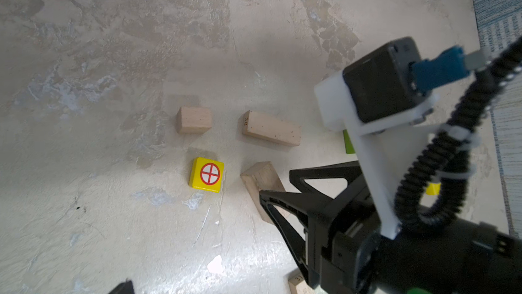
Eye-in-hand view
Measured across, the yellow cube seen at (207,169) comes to 3.1 cm.
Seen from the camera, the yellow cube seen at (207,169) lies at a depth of 21.3 cm.
